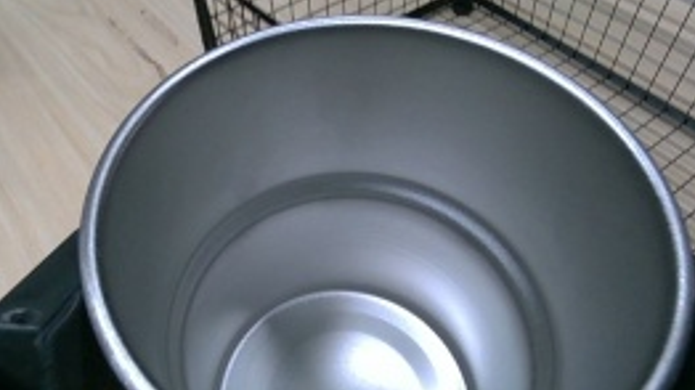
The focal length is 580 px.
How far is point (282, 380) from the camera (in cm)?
11.3
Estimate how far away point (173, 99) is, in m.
0.080
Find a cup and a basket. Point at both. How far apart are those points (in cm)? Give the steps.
Cup: pixel (380, 282), depth: about 12.1 cm
Basket: pixel (669, 43), depth: about 37.1 cm
Difference across the image: about 25.1 cm
Depth difference = 37.1 - 12.1 = 25.0 cm
Straight-line distance = sqrt(difference across the image^2 + depth difference^2) = sqrt(25.1^2 + 25.0^2) = 35.4 cm
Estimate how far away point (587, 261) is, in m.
0.082
